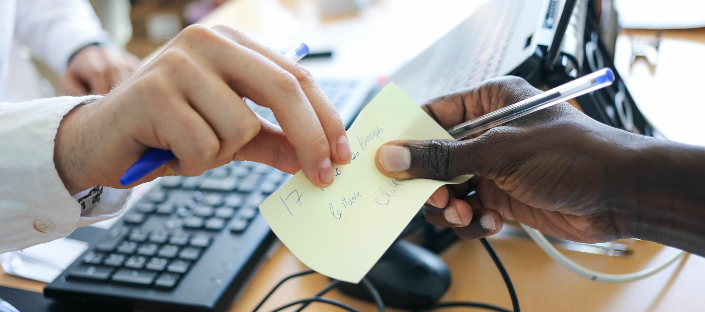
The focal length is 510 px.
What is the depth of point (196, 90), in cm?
28.2
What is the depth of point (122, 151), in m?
0.302
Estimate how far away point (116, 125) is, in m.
0.293
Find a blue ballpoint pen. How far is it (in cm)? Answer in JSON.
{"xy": [166, 154], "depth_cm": 29.4}
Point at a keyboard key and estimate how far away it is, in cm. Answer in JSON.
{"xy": [134, 276], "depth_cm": 38.3}
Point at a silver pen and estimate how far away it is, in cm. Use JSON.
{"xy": [535, 102], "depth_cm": 30.9}
